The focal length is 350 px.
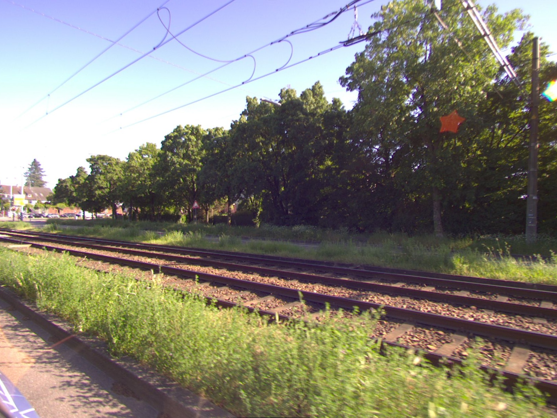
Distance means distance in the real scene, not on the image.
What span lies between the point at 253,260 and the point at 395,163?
52.7ft

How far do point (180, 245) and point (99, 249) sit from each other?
3.81 m

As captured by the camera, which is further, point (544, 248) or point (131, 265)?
point (544, 248)

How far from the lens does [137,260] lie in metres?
12.7

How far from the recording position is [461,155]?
80.0 ft

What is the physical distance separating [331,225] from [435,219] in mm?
8295

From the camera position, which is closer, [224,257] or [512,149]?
[224,257]

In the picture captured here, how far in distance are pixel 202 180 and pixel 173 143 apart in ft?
30.5

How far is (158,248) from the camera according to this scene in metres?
17.0

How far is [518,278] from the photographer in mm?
7754

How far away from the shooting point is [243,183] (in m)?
29.3

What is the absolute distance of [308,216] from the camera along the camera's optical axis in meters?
30.2

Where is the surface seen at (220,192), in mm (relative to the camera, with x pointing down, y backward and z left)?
(-1488, -32672, 5479)

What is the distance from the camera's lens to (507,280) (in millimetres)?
7786

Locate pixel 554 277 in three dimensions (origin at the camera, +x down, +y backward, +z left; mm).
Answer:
(1406, -7449, -5857)

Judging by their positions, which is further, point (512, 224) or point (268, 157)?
point (268, 157)

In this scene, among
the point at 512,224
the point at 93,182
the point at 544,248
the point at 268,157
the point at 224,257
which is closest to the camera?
the point at 224,257

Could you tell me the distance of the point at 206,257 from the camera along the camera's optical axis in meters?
13.3

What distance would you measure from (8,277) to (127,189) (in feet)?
147

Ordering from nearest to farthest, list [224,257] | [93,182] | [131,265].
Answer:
[131,265] < [224,257] < [93,182]

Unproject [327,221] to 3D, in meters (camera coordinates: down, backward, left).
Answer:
(0.99, -29.73, -4.18)

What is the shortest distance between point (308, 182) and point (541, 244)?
15.4 meters

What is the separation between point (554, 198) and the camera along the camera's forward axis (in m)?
19.2
